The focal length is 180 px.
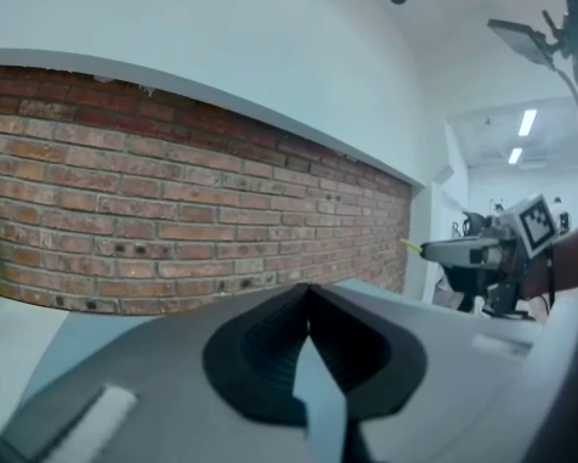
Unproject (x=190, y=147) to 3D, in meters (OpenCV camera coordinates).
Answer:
(-0.299, -0.237, 0.481)

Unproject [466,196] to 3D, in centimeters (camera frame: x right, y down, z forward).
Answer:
(467.0, -72.4, 356.5)

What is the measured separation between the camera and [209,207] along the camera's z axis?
54.4 cm

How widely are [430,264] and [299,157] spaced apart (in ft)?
5.043

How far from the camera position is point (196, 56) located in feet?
1.040

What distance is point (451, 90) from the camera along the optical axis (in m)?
1.020

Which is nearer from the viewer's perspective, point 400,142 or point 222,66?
point 222,66

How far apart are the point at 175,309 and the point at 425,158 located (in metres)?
1.922

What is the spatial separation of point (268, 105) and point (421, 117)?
5.375 feet

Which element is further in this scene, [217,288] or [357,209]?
[357,209]

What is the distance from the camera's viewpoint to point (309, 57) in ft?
1.629

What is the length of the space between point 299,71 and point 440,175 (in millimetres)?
1508

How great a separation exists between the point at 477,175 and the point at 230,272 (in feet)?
20.857

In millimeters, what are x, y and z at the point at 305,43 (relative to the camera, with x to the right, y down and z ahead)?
(47, -703, 476)

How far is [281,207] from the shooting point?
0.688 metres

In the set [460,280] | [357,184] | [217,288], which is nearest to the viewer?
[460,280]

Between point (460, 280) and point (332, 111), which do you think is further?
point (332, 111)

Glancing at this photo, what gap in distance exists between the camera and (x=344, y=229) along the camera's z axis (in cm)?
91.3

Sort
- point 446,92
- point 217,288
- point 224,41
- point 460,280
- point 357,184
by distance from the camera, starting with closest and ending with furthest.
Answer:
point 460,280 < point 224,41 < point 217,288 < point 357,184 < point 446,92

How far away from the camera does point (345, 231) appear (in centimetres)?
92.2

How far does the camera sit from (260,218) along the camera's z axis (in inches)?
25.40

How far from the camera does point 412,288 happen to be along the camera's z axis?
4.854 feet

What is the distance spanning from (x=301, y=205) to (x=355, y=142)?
355 mm
